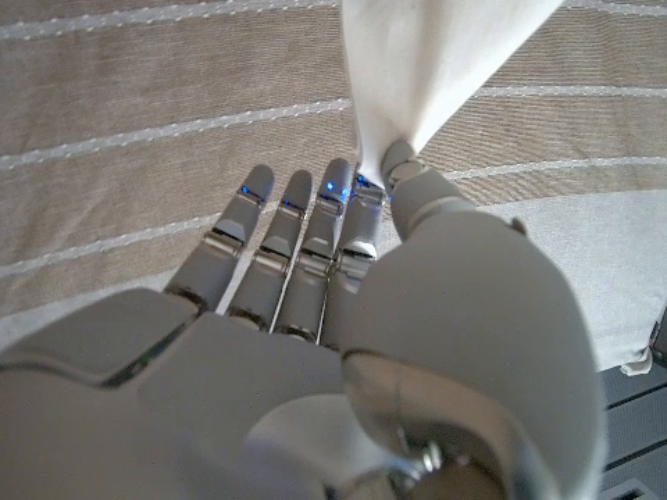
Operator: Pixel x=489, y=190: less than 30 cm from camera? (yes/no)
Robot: No.
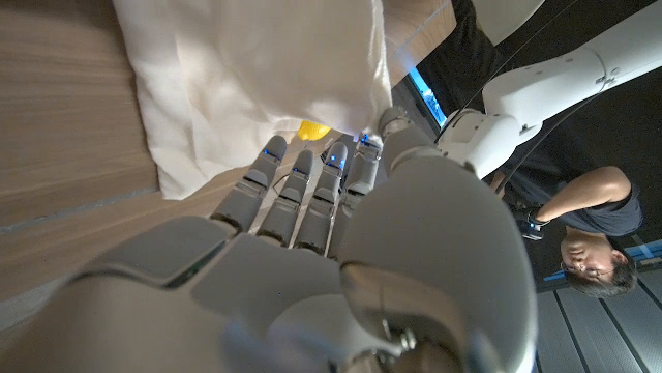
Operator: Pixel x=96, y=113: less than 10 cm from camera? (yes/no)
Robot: No.
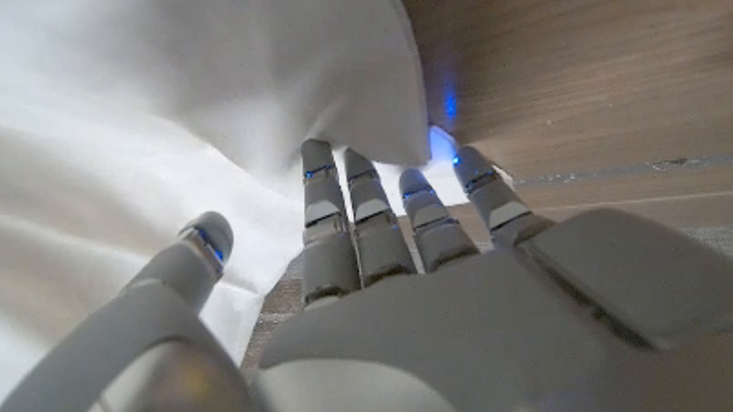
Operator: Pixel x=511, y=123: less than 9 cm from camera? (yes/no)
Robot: No.
